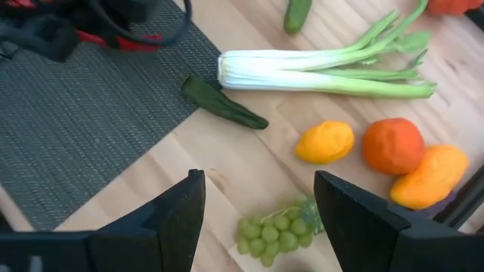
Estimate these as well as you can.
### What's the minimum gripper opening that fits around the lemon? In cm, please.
5.2 centimetres

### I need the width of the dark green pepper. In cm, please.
2.6 centimetres

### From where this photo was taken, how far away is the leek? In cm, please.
35.5 centimetres

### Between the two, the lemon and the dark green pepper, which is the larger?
The dark green pepper

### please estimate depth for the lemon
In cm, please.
31.3 centimetres

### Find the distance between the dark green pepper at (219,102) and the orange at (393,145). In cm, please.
23.1 centimetres

